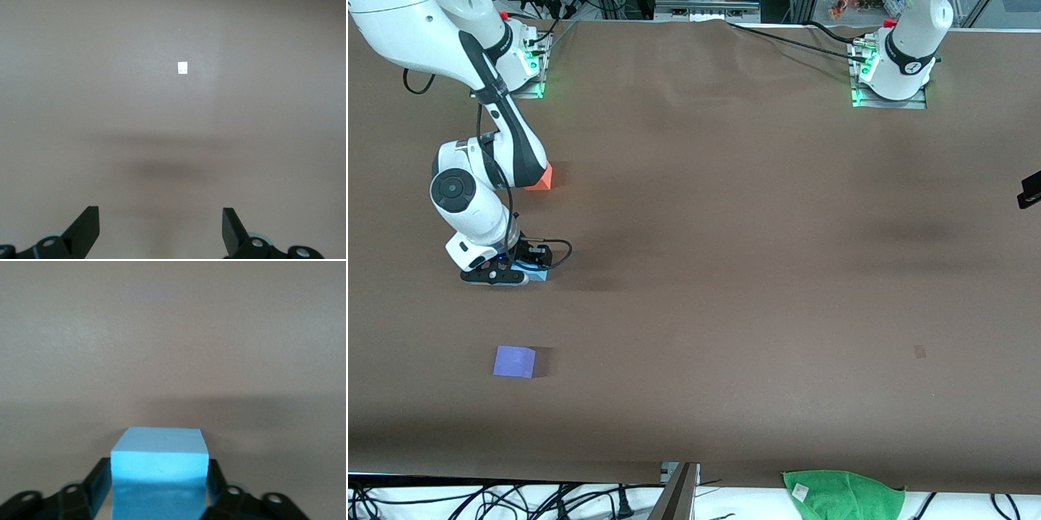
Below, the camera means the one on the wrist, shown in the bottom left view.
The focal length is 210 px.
The distance from the gripper fingertips to the blue block at x=160, y=469 is what? Measure in centimeters.
4.0 cm
